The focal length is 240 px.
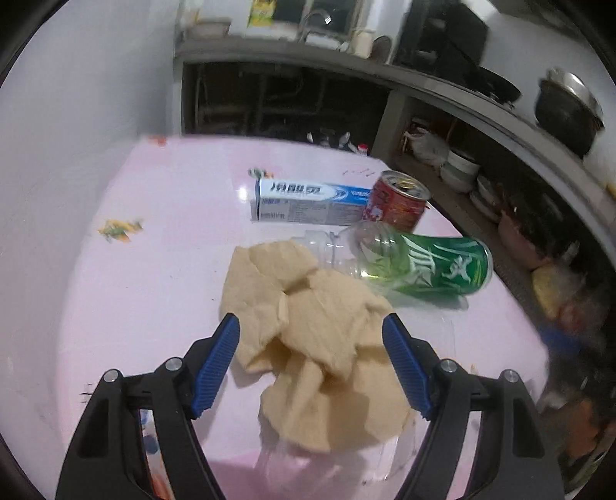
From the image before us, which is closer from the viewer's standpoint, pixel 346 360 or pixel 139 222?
pixel 346 360

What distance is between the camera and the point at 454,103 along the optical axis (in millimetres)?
571

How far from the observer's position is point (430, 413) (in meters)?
0.06

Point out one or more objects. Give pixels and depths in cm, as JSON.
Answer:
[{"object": "crumpled paper", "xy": [316, 339], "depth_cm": 13.2}]

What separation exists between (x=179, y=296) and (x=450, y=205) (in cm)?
93.5

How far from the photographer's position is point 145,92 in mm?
432

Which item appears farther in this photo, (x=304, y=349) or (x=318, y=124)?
(x=318, y=124)

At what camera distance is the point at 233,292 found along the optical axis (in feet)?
0.53

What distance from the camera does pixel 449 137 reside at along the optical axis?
39.37 inches

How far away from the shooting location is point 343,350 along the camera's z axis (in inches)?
4.95

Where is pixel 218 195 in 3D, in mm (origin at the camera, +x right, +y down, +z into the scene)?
(-124, -88, 302)

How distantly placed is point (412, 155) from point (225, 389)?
3.930 feet

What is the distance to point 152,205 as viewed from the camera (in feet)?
0.86

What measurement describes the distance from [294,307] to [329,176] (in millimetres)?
316

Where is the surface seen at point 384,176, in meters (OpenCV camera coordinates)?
(0.082, -0.089, 0.236)

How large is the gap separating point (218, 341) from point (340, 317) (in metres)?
0.07

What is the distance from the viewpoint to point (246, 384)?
0.499 ft

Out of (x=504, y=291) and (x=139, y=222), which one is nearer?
(x=139, y=222)
